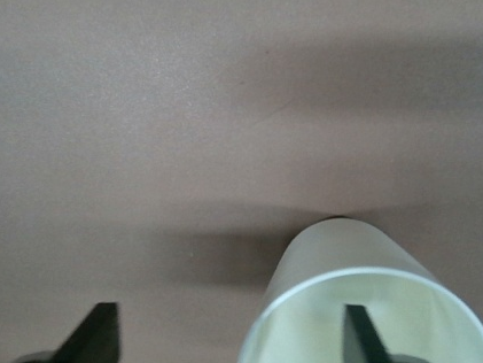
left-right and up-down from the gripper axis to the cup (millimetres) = 35 to the right and 35 up
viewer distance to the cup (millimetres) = 136
